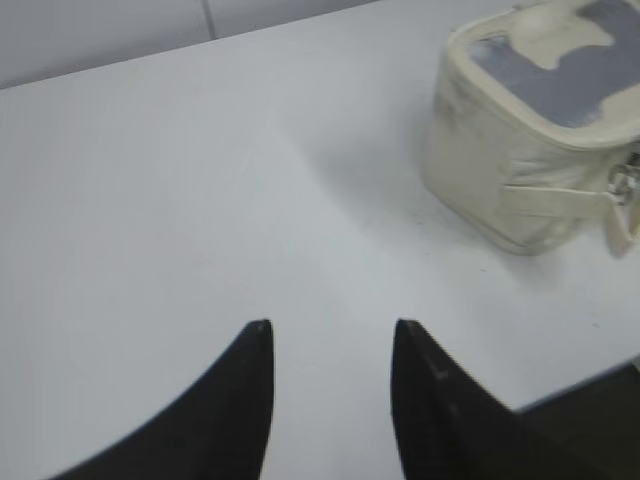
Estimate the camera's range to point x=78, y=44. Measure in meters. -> 0.65
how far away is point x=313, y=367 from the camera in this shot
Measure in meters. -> 0.37
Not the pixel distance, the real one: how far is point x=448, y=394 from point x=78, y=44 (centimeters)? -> 71
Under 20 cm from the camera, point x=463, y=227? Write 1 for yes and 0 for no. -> 0
